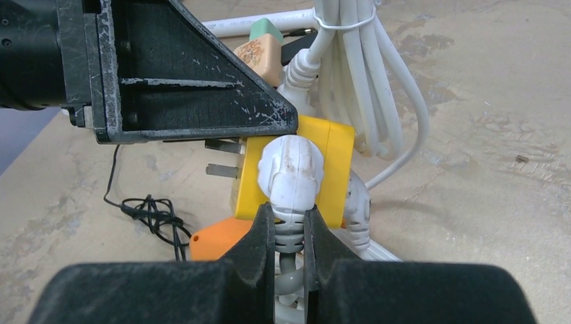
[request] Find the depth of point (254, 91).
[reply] Approximately 14.7 cm.
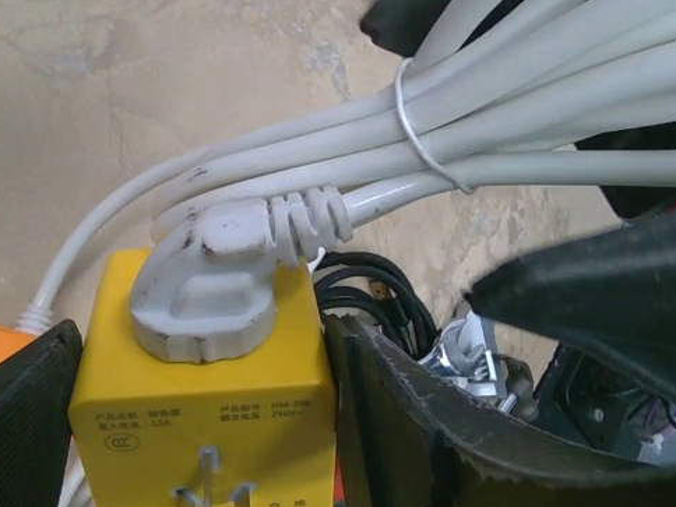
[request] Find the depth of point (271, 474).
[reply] Approximately 13.8 cm.
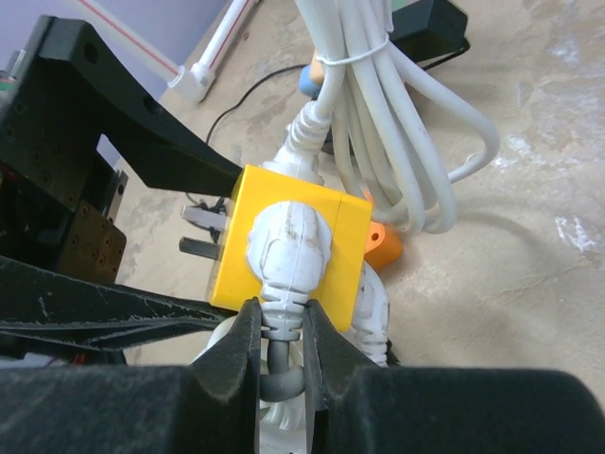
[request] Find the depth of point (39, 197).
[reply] Approximately 15.8 cm.
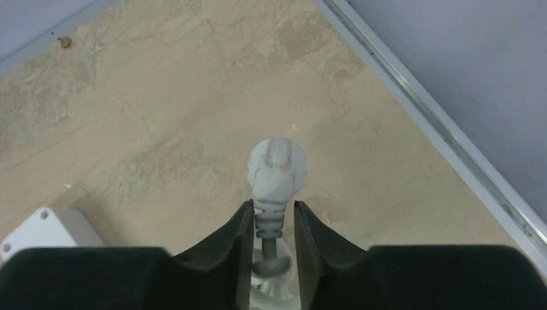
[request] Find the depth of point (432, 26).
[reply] Approximately 24.2 cm.
